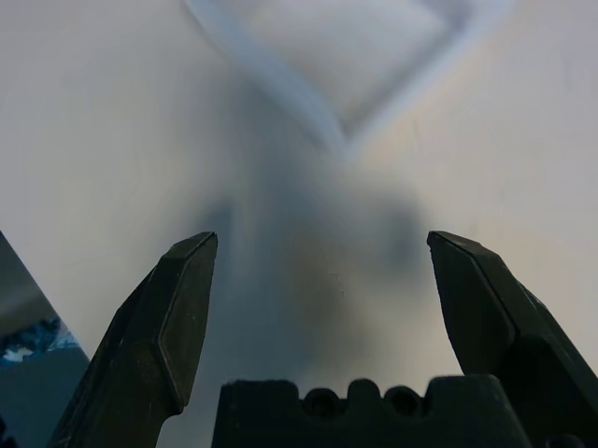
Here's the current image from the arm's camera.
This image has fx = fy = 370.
| sensor-to-point at [336, 161] distance (centimetres) | 15.9 |
| depth of the point at [94, 413] (centimetres) | 6.2 |
| range to the point at [549, 272] (centimetres) | 13.6 |
